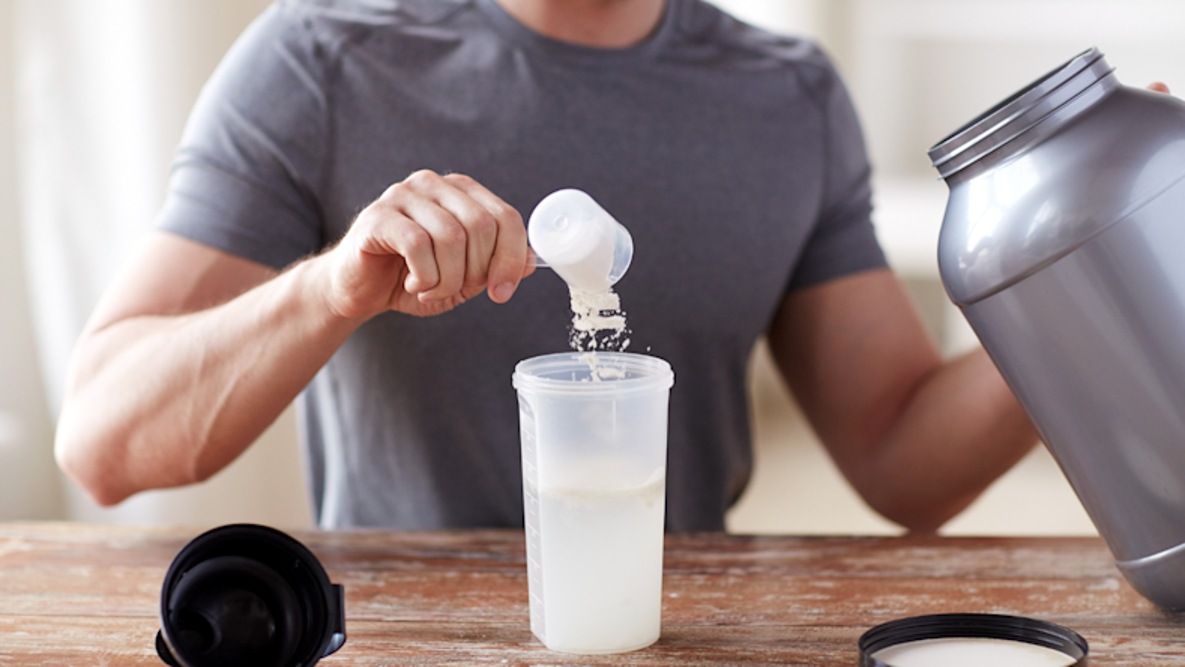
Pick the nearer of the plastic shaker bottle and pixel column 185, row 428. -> plastic shaker bottle
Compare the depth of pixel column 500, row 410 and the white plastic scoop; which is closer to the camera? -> white plastic scoop
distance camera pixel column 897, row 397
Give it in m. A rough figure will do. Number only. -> 1.4
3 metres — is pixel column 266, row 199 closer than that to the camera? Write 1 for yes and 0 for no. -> 1
